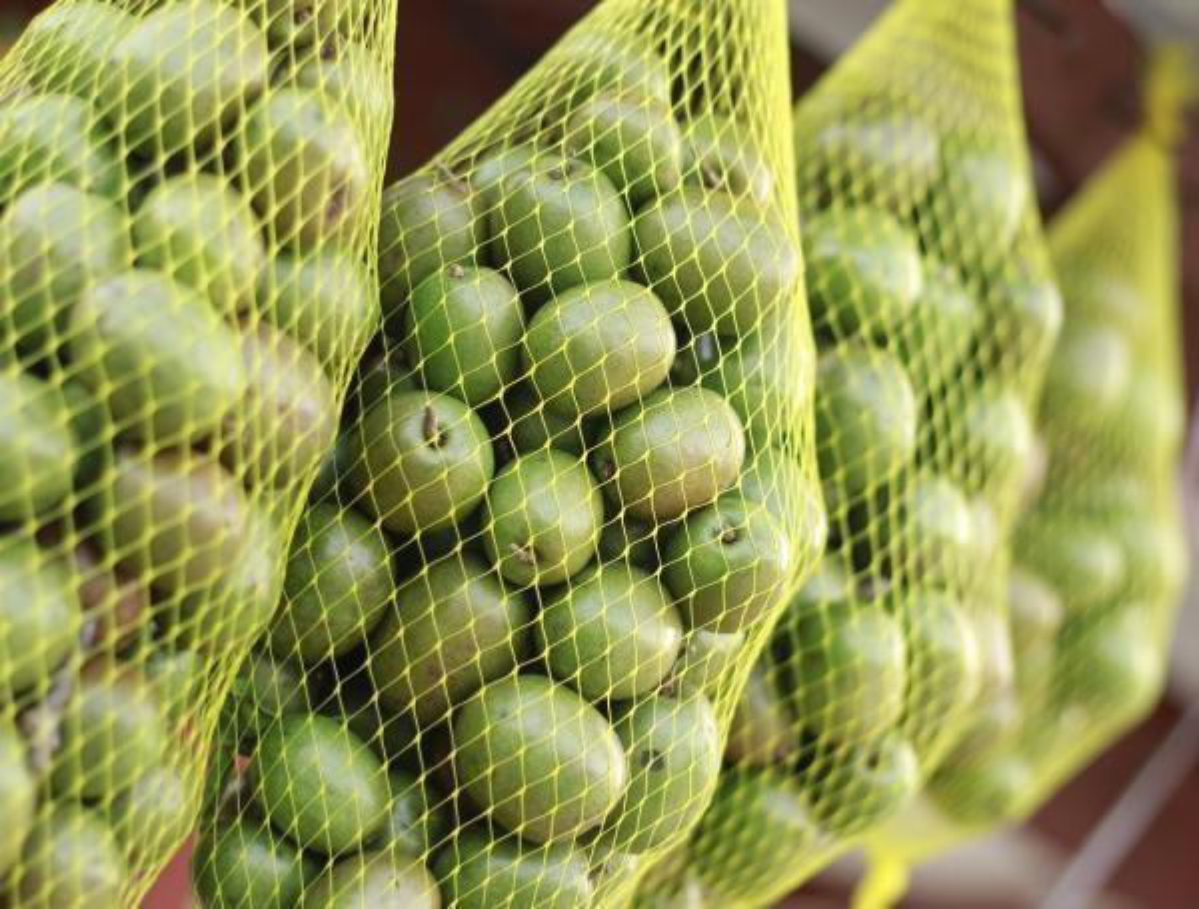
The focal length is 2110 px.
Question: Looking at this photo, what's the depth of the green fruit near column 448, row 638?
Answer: From the lens, the green fruit near column 448, row 638 is about 24.7in away.

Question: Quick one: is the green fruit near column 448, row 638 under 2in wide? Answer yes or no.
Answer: yes

